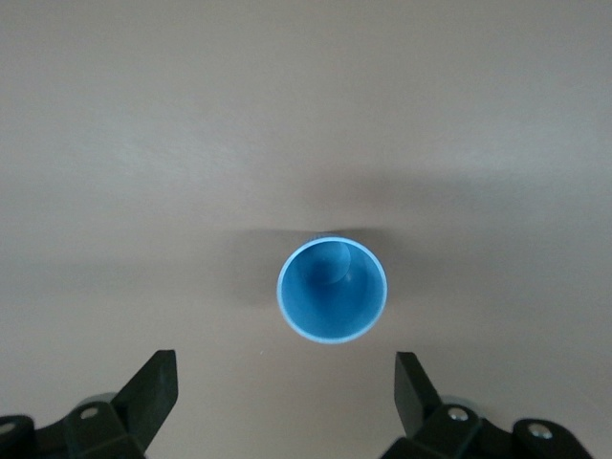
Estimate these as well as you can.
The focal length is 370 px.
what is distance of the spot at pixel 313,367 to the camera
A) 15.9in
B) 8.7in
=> A)
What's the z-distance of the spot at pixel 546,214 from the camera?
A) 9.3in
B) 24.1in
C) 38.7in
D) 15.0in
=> D)
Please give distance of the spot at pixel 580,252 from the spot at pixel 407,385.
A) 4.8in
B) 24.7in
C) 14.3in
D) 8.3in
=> C)
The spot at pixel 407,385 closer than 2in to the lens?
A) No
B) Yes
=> A)
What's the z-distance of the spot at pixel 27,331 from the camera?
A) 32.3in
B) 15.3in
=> B)
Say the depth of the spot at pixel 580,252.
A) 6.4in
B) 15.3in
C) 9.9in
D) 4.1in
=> B)
